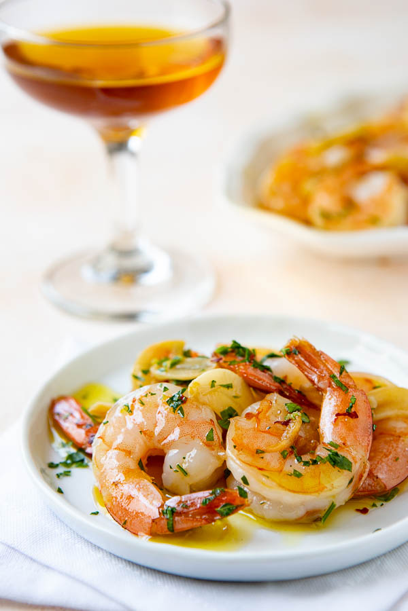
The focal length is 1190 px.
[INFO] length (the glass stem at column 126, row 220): 6 cm
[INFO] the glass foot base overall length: 7 cm
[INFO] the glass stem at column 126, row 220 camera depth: 49 cm
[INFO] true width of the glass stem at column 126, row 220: 1 cm
